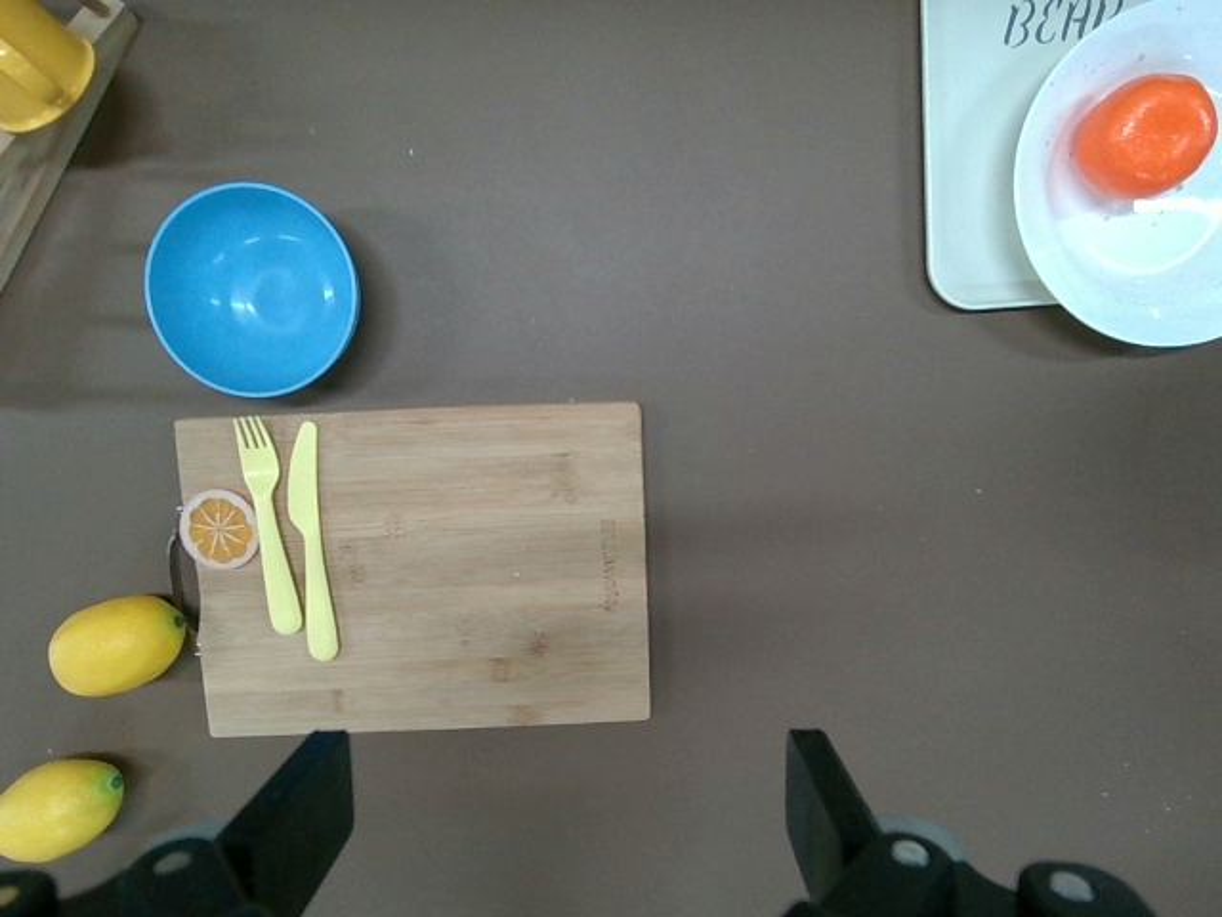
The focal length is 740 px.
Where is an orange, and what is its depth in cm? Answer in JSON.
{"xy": [1152, 132], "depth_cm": 48.1}
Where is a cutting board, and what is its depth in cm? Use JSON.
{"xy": [485, 526], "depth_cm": 53.3}
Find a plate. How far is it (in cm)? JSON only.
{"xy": [1131, 266], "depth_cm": 53.5}
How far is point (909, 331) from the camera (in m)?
0.538
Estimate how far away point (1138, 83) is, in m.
0.492
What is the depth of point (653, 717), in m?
0.568
